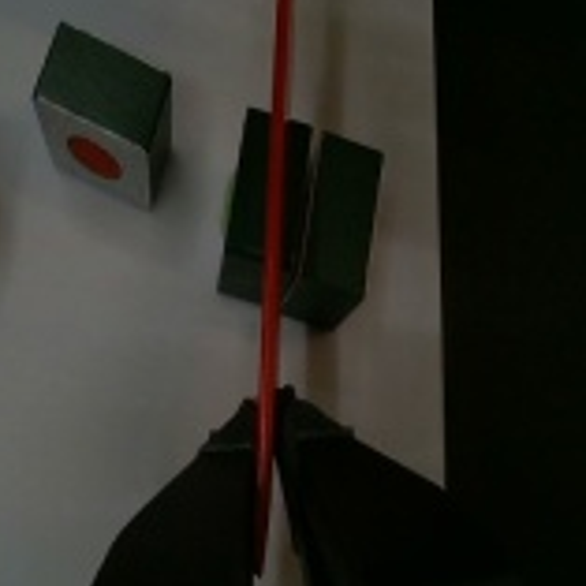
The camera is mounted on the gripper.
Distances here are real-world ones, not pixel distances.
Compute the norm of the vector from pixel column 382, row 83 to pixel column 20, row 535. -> 18.2 cm.
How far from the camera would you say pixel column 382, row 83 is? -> 23.7 cm.
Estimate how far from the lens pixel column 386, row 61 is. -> 23.9 cm.
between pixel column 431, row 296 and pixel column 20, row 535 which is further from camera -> Pixel column 431, row 296.
